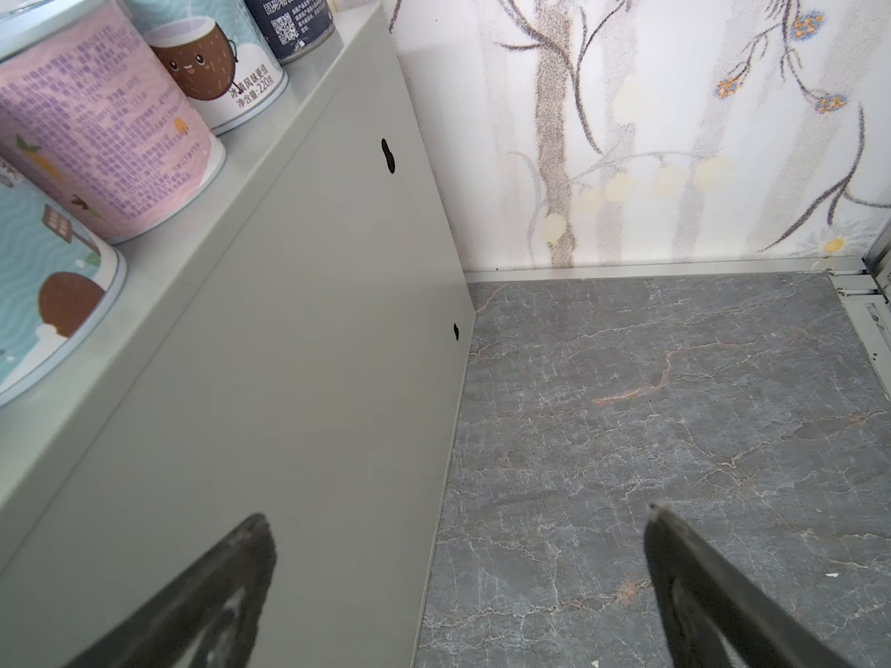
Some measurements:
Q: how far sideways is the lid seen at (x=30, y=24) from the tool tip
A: 5.1 inches to the left
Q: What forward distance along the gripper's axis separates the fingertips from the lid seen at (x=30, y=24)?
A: About 3.2 inches
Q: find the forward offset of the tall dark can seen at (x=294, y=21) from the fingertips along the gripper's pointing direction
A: About 8.7 inches
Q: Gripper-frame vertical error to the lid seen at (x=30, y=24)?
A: 4.4 inches up
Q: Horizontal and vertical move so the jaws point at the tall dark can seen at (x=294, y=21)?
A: 3.8 inches to the left and 5.4 inches up
